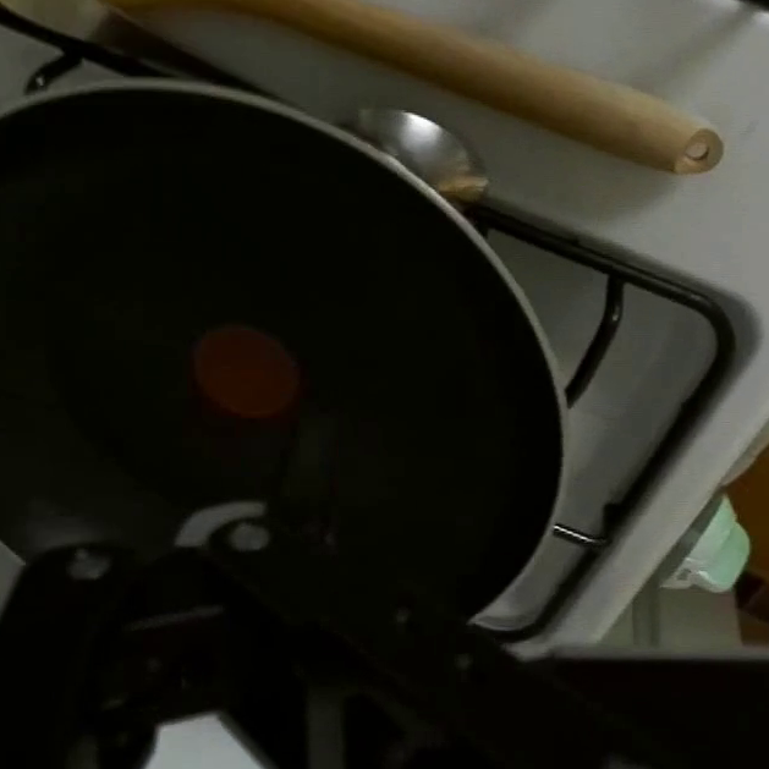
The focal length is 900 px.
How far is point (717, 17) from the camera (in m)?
0.29
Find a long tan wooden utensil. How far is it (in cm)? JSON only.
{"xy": [472, 65], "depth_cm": 30.7}
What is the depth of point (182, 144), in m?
0.30
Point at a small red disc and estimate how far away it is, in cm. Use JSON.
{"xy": [245, 372], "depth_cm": 37.5}
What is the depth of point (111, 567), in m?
0.11
